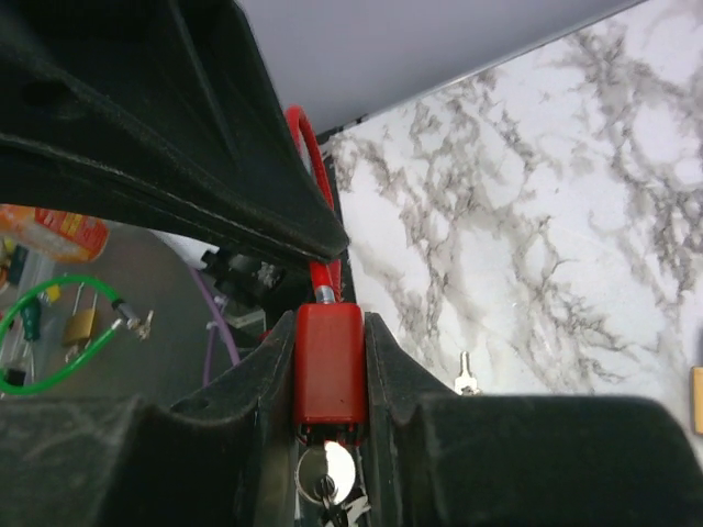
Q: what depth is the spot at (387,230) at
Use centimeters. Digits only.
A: 51.4
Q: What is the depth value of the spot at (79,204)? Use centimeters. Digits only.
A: 10.0
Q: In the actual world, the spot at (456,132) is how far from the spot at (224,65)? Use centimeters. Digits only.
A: 46.4
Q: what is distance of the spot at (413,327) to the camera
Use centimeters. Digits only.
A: 44.5
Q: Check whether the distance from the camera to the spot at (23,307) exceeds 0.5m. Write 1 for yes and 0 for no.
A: 1
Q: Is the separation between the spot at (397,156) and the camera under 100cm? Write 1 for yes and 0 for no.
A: 1
